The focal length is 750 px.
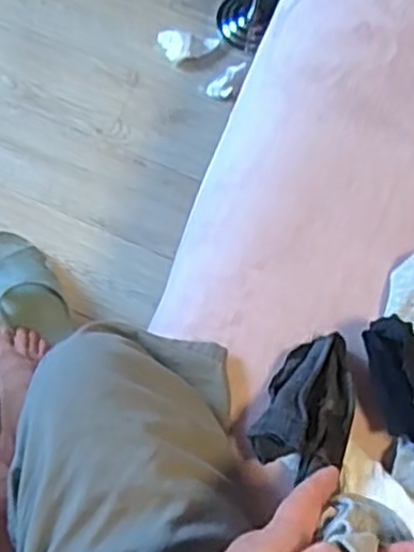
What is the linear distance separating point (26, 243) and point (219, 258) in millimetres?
624

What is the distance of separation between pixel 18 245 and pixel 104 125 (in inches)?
10.71

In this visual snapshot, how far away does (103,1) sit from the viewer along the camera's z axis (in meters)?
1.391

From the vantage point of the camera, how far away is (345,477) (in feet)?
1.832

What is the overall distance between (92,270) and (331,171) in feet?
2.090

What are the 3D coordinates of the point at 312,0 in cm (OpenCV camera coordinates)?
(10.1, -26.6, 76.1)

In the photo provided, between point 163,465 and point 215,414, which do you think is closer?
point 163,465

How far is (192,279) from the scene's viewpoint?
0.674m

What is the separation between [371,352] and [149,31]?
0.973 metres

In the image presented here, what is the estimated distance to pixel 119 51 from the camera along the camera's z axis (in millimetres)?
1362

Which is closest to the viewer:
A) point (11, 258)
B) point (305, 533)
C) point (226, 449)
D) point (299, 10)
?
point (305, 533)

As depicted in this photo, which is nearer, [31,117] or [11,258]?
[11,258]

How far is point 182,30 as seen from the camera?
4.515ft

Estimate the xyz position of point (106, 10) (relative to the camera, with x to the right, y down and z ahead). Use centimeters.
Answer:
(-18.5, -48.0, 138.5)

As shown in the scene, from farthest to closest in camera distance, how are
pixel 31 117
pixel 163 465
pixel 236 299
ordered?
1. pixel 31 117
2. pixel 236 299
3. pixel 163 465

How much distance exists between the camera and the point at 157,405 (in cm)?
55.0

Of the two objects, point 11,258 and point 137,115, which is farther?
point 137,115

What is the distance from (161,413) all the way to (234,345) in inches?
3.94

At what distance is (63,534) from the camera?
501 millimetres

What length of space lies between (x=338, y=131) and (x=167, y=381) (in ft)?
0.912

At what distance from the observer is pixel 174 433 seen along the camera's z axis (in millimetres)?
545

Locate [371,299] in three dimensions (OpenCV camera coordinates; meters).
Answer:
(0.135, 0.020, 0.629)

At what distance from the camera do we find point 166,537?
486 millimetres
